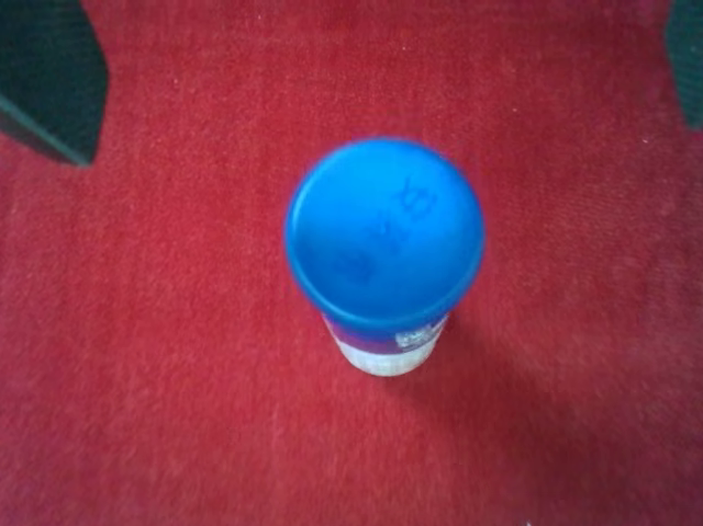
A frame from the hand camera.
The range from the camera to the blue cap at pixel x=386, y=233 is 17cm.
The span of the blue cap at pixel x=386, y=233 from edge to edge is 5cm.
